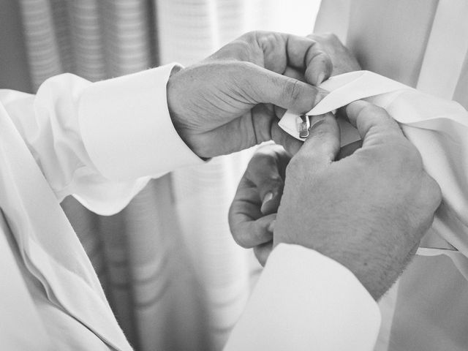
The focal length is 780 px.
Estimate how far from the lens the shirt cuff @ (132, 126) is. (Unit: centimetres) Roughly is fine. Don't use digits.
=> sixty centimetres
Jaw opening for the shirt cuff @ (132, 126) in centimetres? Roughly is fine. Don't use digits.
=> seven centimetres
